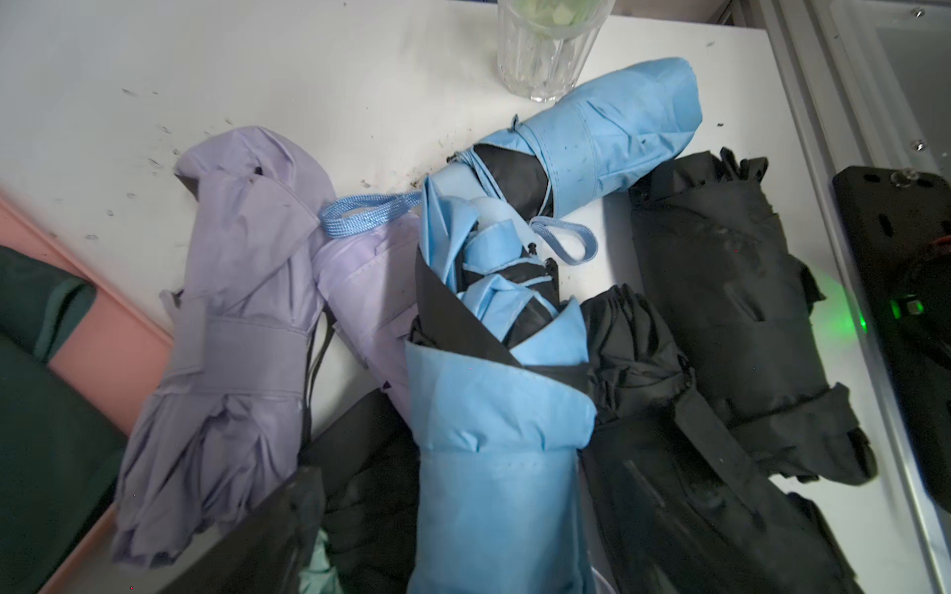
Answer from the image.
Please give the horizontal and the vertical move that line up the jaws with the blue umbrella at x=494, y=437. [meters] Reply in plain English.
Needs 0.007 m right and 0.011 m up to point at the blue umbrella at x=494, y=437.
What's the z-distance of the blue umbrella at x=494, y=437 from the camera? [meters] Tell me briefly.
Estimated at 0.094 m.
